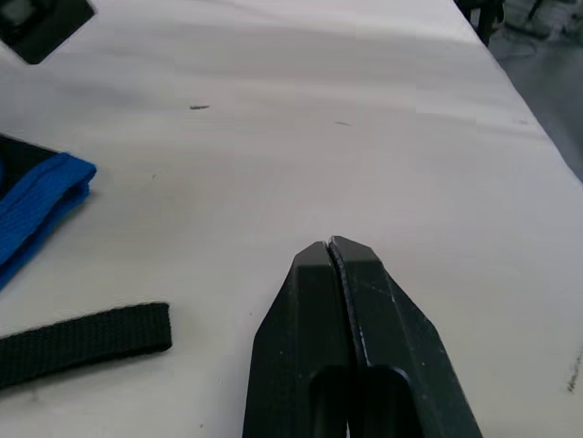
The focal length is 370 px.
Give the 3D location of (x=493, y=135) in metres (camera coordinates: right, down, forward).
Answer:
(0.101, -0.042, 0.185)

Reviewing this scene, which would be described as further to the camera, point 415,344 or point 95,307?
point 95,307

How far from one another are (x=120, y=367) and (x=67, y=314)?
0.021 metres

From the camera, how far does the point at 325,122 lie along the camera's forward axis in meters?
0.173

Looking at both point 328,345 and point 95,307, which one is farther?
point 95,307

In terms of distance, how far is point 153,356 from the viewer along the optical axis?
0.091 m

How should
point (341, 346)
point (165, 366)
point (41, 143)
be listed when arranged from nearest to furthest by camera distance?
point (341, 346) < point (165, 366) < point (41, 143)

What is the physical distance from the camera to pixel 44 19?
4.67 inches

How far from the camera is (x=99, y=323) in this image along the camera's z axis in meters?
0.092

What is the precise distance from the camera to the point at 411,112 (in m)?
0.190

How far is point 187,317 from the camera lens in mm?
98

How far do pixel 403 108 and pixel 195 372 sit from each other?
16.1cm

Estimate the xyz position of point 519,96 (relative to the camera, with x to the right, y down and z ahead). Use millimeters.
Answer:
(138, -74, 221)

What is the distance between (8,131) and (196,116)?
0.227 feet

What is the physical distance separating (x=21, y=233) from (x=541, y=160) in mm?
208

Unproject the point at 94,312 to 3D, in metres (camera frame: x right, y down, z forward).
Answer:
(-0.050, 0.024, 0.095)

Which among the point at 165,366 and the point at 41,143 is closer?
the point at 165,366

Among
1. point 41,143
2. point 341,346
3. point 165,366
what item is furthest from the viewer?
point 41,143

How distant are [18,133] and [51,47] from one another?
3.6 cm

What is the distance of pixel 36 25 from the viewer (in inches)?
4.64

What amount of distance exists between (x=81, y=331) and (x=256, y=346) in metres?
0.051

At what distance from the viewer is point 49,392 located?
0.274ft

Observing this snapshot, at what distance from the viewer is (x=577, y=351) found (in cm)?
10.2
